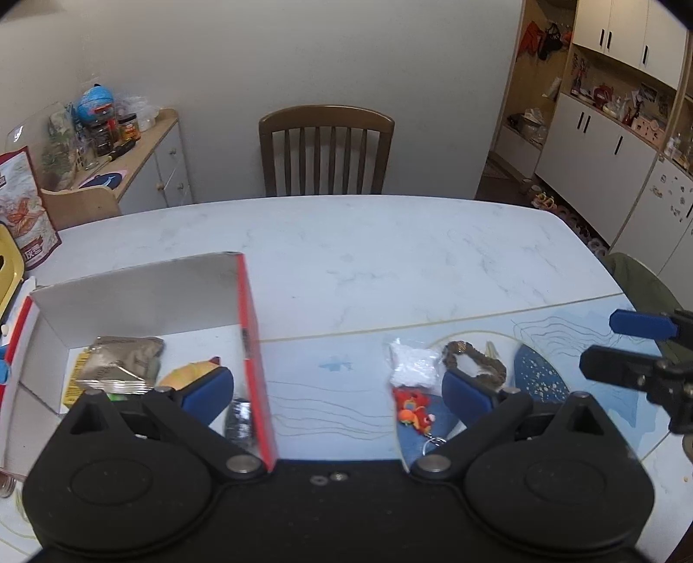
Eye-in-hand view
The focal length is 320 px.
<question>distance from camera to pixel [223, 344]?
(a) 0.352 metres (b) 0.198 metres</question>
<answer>a</answer>
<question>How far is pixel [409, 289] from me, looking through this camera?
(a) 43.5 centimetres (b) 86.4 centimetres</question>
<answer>a</answer>
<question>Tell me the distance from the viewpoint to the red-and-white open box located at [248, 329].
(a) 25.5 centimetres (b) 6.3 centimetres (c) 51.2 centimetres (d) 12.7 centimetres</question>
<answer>a</answer>
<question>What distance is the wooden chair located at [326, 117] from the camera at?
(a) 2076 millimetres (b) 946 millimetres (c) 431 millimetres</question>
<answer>b</answer>
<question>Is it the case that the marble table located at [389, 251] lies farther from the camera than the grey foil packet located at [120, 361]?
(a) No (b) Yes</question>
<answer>b</answer>
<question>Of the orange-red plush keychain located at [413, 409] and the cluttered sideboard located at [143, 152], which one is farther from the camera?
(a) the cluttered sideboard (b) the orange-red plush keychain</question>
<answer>a</answer>
